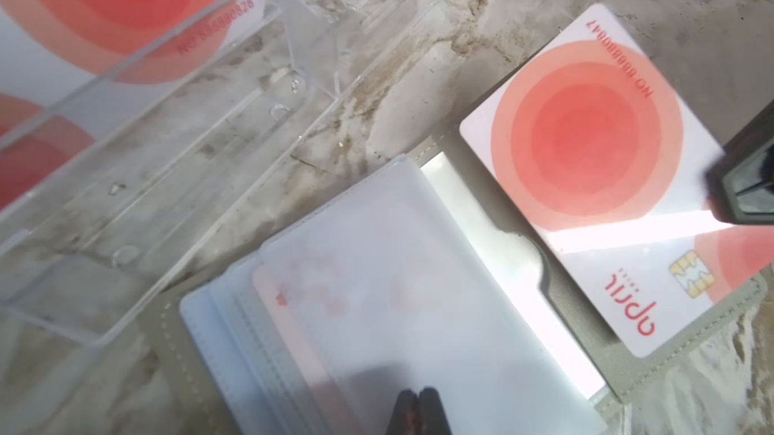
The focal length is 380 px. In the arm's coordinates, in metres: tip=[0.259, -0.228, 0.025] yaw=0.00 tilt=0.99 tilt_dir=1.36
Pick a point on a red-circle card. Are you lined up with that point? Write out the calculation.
Red-circle card: pixel (587, 136)
Where the gripper would land if lowered straight down: (401, 409)
Gap right in the image ~ 0.043 m
Gap up in the image ~ 0.066 m
Image right, in the arm's axes = (cos(yaw), sin(yaw)) = (cos(0.00), sin(0.00)) = (1.000, 0.000)
Image up, in the arm's axes = (-sin(yaw), cos(yaw)) = (0.000, 1.000)
Move = gap right * image right + gap up * image up = 0.043 * (1.000, 0.000) + 0.066 * (0.000, 1.000) = (0.043, 0.066) m
New position = tip + move = (0.259, -0.228) + (0.043, 0.066) = (0.302, -0.162) m
Distance to move = sqrt(0.043**2 + 0.066**2) = 0.079 m
Lined up (within 0.02 m)? 0.079 >= 0.02, so no
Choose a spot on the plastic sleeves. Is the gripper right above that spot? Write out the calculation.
Plastic sleeves: pixel (410, 287)
Where the gripper would land if lowered straight down: (401, 409)
Gap right in the image ~ -0.002 m
Gap up in the image ~ 0.029 m
Image right, in the arm's axes = (cos(yaw), sin(yaw)) = (cos(0.00), sin(0.00)) = (1.000, 0.000)
Image up, in the arm's axes = (-sin(yaw), cos(yaw)) = (0.000, 1.000)
Move = gap right * image right + gap up * image up = -0.002 * (1.000, 0.000) + 0.029 * (0.000, 1.000) = (-0.002, 0.029) m
New position = tip + move = (0.259, -0.228) + (-0.002, 0.029) = (0.257, -0.199) m
Distance to move = sqrt((-0.002)**2 + 0.029**2) = 0.029 m
Lined up (within 0.02 m)? 0.029 >= 0.02, so no
